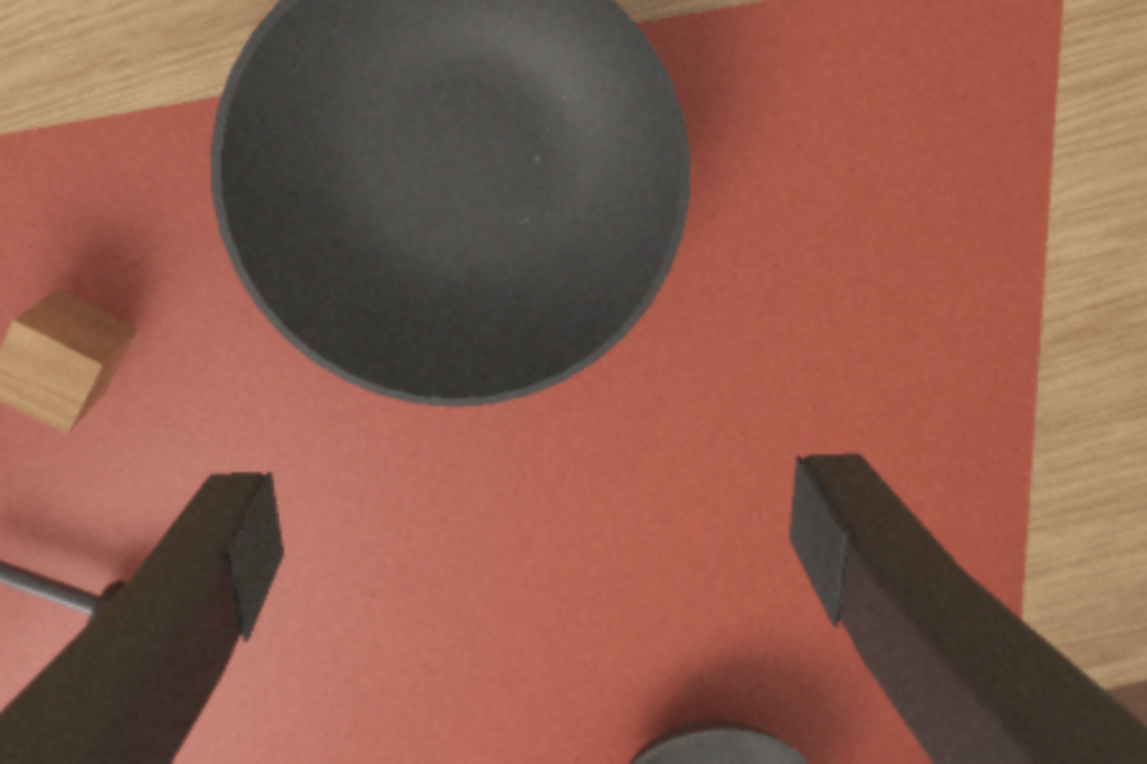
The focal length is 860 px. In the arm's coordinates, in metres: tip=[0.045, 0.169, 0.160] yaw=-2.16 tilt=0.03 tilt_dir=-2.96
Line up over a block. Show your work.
Block: pixel (59, 359)
Spot straight below the gripper: (513, 234)
Offset right in the picture ≈ -0.141 m
Offset up in the picture ≈ -0.025 m
Picture right, in the arm's axes = (cos(yaw), sin(yaw)) = (cos(-2.16), sin(-2.16)) = (-0.556, -0.831)
Picture up, in the arm's axes = (-sin(yaw), cos(yaw)) = (0.831, -0.556)
Move = offset right * picture right + offset up * picture up = -0.141 * (-0.556, -0.831) + (-0.025) * (0.831, -0.556) = (0.058, 0.131) m
New position = tip + move = (0.045, 0.169) + (0.058, 0.131) = (0.103, 0.300) m
Length of the move = sqrt(0.058^2 + 0.131^2) = 0.143 m
Already lined up (within 0.02 m)? 0.143 >= 0.02, so no
